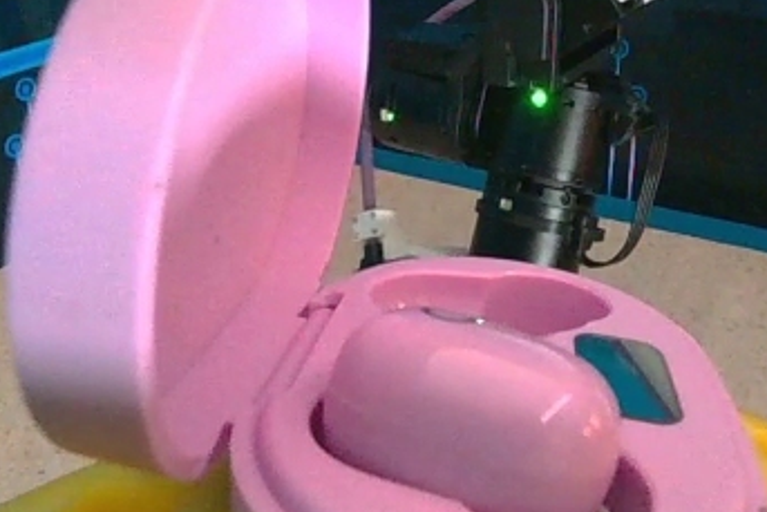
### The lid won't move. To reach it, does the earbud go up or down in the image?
up

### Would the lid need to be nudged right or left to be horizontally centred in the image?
right

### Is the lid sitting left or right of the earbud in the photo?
left

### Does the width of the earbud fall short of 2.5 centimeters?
yes

